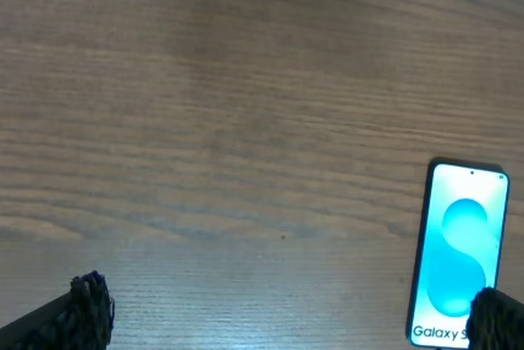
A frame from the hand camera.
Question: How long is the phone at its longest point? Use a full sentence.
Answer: End to end, the phone spans about 161 mm.

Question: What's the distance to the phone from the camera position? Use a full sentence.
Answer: The z-distance from the camera to the phone is 342 mm.

